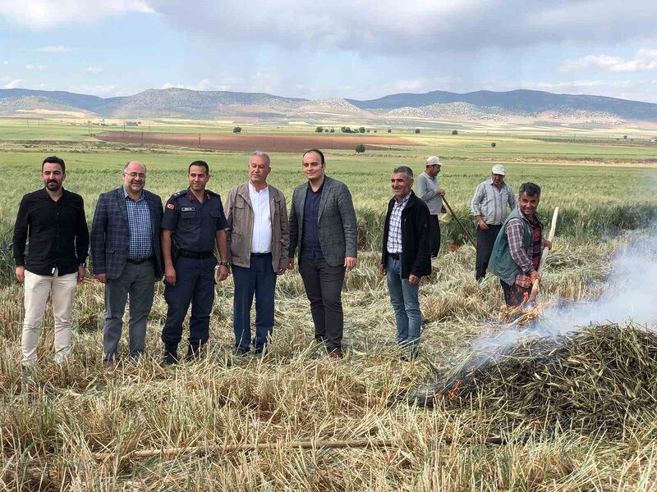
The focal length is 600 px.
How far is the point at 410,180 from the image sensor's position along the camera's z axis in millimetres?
5961

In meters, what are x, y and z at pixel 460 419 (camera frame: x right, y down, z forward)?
(0.93, 1.23, 4.22)

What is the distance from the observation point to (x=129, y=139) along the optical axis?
69375 mm

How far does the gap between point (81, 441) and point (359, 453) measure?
1731mm

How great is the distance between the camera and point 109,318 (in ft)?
18.5

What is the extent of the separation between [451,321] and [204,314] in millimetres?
3007

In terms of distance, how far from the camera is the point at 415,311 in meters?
6.07

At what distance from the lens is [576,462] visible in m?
3.52

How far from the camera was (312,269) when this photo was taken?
6.21 metres

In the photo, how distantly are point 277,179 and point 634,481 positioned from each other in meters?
22.2

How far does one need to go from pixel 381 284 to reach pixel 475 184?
1734cm

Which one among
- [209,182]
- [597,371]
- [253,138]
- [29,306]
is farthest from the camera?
[253,138]

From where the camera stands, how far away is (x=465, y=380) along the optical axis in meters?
4.70

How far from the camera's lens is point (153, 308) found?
25.1 ft

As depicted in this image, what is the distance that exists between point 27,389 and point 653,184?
20.4m

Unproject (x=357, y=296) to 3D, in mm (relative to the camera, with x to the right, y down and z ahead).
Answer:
(427, 740, 8758)

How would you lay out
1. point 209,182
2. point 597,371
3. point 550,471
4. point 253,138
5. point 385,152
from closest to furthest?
1. point 550,471
2. point 597,371
3. point 209,182
4. point 385,152
5. point 253,138

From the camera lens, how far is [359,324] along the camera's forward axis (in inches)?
294

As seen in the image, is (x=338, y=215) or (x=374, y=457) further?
(x=338, y=215)

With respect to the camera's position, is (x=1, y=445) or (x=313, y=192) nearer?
(x=1, y=445)

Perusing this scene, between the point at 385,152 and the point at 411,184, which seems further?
the point at 385,152

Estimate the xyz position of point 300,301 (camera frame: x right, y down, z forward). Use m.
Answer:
(-0.40, 0.78, 8.45)

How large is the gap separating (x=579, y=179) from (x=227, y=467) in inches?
1125
